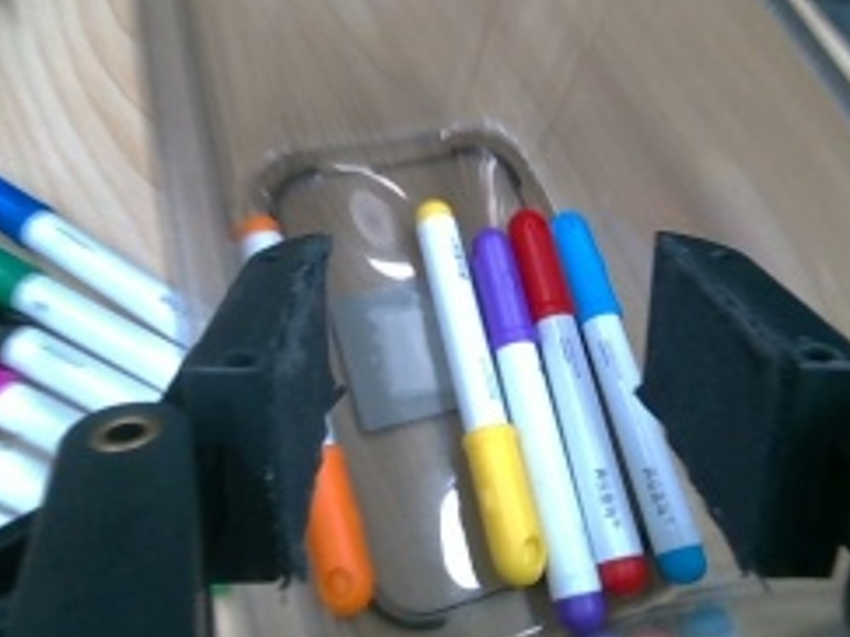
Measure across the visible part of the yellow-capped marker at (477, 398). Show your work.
True size: about 13.1 cm
Endpoints: (426, 205), (527, 584)
Size in pixels = sqrt((527 - 426)^2 + (584 - 205)^2) = 392 px
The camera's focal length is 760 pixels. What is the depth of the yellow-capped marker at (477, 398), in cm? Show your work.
Depth = focal length * true size / size in pixels = 760 * 13.1 / 392 = 25.4 cm
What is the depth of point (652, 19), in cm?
24.5
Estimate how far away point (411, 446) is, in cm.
25.3
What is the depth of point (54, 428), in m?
0.23
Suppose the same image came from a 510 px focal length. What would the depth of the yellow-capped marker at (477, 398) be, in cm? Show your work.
Depth = focal length * true size / size in pixels = 510 * 13.1 / 392 = 17.0 cm
